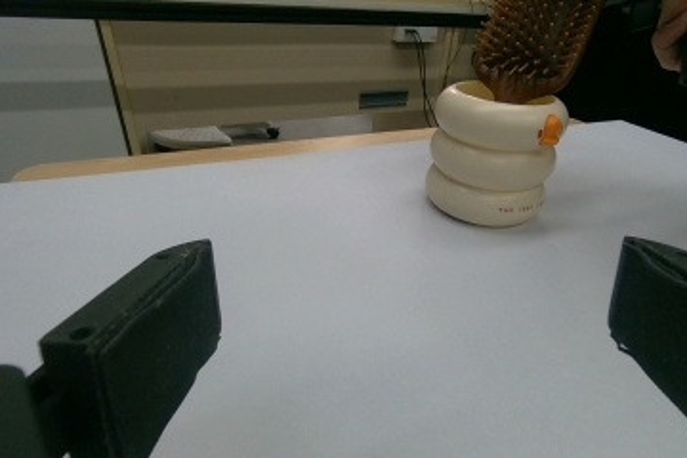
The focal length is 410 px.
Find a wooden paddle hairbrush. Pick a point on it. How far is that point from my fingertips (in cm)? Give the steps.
Where the fingertips would meet: pixel (408, 252), depth: about 11.2 cm
Wooden paddle hairbrush: pixel (535, 33), depth: about 30.9 cm
Forward = object depth - fingertip depth = 30.9 - 11.2 = 19.7 cm
Right of the fingertips: about 11.4 cm
Down from the fingertips: about -15.3 cm
Distance = sqrt(forward^2 + right^2 + down^2) = sqrt(19.7^2 + 11.4^2 + (-15.3)^2) = 27.4 cm
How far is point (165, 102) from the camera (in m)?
1.29
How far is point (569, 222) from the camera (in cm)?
35.1
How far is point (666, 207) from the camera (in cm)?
39.2
